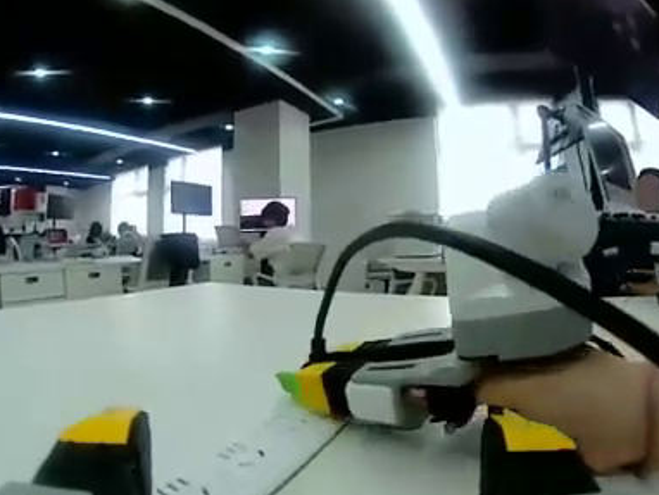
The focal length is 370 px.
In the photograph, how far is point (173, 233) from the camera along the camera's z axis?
2.130m

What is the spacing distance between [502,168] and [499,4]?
2383mm

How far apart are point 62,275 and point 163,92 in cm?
328.9

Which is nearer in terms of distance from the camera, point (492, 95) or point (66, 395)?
point (66, 395)

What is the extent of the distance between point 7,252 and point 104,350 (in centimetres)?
271.8

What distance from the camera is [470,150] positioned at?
15.289ft

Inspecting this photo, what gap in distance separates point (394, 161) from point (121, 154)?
467.3cm

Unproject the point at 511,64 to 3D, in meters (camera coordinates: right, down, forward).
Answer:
(2.143, -2.092, 3.462)

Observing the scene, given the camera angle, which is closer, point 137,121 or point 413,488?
point 413,488

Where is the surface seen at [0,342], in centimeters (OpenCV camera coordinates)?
(-38.8, 11.6, 28.9)

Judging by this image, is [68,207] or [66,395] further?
[68,207]

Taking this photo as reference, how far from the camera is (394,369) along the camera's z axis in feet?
0.601

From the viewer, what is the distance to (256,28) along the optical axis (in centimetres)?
300.1

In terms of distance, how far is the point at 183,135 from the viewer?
18.352ft

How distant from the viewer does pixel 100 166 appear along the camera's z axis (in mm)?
5595

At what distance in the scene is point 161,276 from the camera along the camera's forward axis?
2.140m

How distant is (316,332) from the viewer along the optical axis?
0.786ft

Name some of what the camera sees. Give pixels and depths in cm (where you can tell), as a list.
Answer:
- dark monitor (592, 0)
- cable (421, 231)
- power strip (230, 464): 16.1 cm
